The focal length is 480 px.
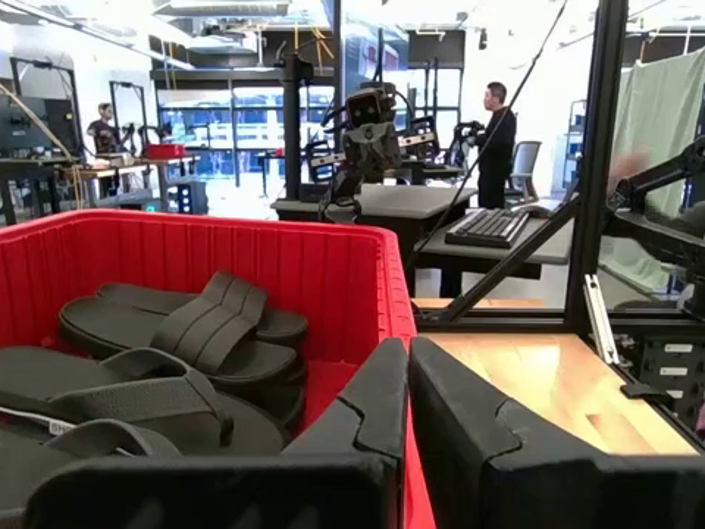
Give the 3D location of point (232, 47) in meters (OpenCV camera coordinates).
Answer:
(-1.460, -2.643, 5.821)

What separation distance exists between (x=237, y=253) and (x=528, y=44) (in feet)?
18.882

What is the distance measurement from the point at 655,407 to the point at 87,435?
0.620m

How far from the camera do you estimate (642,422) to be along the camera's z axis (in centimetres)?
55.1

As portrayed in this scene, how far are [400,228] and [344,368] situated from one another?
59.0cm

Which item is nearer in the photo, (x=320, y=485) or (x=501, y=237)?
(x=320, y=485)

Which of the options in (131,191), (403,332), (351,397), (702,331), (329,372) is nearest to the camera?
(351,397)

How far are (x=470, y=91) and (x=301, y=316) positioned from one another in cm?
557.9

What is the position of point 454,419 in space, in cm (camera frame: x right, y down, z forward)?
(1.5, 2.3, 6.9)

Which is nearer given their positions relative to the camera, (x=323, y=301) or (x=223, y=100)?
(x=323, y=301)

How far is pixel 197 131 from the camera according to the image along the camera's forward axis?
5.803 m

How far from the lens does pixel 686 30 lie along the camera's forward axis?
448.3cm

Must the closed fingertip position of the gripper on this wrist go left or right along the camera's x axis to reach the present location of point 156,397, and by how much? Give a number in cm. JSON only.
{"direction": "left", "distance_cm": 15.9}

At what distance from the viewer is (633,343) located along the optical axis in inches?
31.71

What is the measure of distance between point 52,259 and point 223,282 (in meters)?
0.202

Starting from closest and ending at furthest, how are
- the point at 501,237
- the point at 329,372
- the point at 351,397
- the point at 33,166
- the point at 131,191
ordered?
1. the point at 351,397
2. the point at 329,372
3. the point at 501,237
4. the point at 33,166
5. the point at 131,191

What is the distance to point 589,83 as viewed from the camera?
71.9 cm

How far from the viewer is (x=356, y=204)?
1017 millimetres

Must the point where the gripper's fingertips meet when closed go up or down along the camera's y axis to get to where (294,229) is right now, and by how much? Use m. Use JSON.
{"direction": "up", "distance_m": 0.064}

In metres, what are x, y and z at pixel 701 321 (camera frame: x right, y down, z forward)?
(0.600, 0.097, 0.801)

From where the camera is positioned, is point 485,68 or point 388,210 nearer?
point 388,210

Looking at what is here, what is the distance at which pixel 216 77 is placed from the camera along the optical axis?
577.5cm

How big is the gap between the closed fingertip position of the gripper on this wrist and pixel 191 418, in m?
0.313

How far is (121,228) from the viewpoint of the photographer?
0.626 m

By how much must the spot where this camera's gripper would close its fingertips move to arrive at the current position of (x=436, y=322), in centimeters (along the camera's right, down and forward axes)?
(13.2, 7.9, 69.8)

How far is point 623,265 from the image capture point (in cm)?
396.3

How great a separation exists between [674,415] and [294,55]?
1138mm
